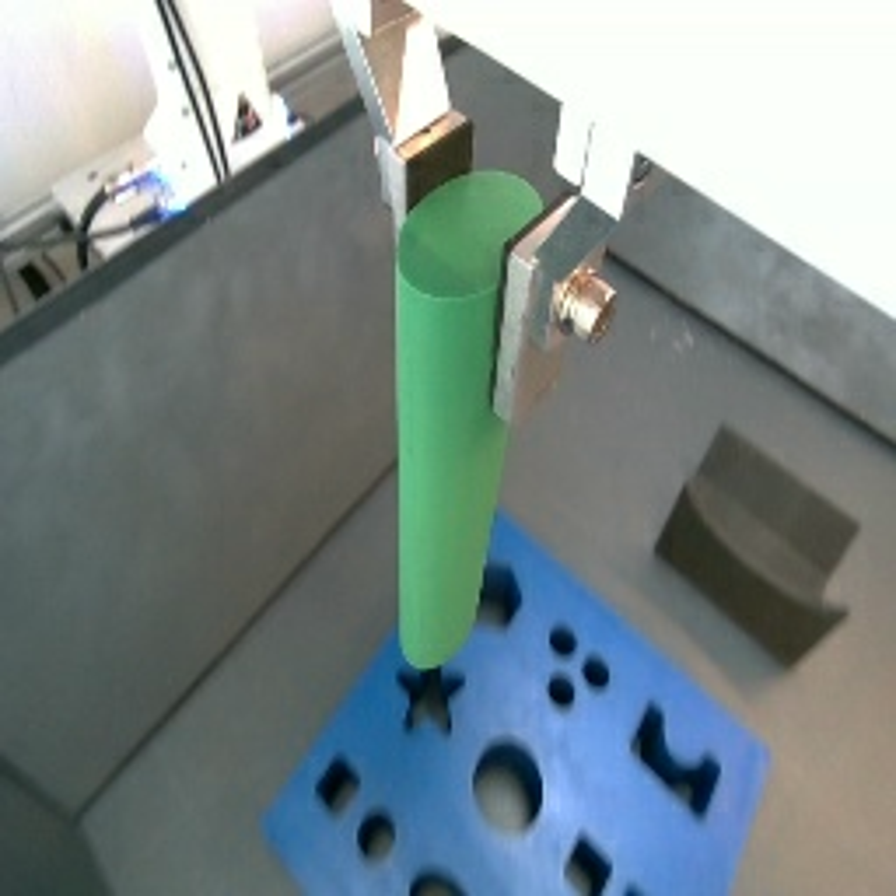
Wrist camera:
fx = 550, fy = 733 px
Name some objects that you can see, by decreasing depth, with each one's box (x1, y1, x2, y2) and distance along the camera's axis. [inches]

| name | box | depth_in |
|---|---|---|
| gray curved block | [658, 427, 858, 665] | 18.4 |
| blue shape sorting board | [266, 514, 766, 896] | 13.6 |

